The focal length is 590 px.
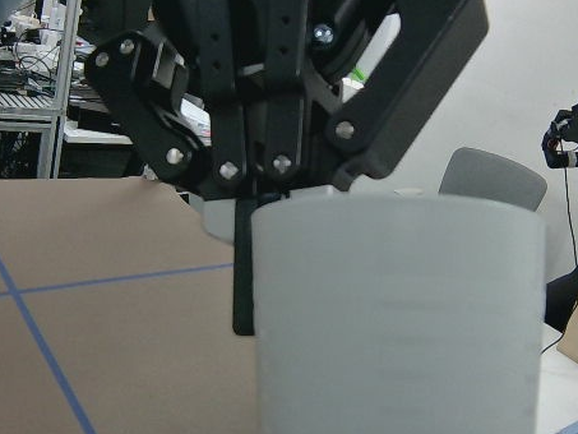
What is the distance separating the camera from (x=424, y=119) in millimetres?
177

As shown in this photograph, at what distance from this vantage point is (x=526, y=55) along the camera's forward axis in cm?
262.8

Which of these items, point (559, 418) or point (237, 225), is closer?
point (237, 225)

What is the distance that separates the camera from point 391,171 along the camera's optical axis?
178mm

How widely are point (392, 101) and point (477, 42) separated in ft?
0.128

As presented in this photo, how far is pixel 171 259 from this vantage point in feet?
3.358

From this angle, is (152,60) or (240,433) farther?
(240,433)

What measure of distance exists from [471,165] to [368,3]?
8.294 feet

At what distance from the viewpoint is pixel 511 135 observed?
2717 mm

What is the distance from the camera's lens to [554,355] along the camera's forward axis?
123.9 centimetres

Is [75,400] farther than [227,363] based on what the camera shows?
No

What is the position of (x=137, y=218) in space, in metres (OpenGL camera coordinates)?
(-0.286, -0.003, -1.135)

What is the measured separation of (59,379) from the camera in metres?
0.701

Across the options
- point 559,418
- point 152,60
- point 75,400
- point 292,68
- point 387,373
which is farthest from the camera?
point 559,418

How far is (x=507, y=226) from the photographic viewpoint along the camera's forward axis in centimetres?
13.0

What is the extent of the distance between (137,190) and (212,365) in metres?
0.587

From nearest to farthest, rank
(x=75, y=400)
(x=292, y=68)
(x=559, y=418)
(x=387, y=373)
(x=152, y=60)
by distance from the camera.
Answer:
(x=387, y=373) → (x=292, y=68) → (x=152, y=60) → (x=75, y=400) → (x=559, y=418)

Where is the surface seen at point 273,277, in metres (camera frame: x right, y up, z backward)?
(-0.004, -0.014, -0.140)

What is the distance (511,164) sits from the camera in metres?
2.469

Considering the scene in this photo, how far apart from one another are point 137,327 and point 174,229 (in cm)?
33.3

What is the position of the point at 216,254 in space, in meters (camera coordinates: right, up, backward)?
(-0.131, -0.067, -1.078)

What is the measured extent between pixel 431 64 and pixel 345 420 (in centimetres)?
9.8

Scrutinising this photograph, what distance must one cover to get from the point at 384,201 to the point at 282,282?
31 mm
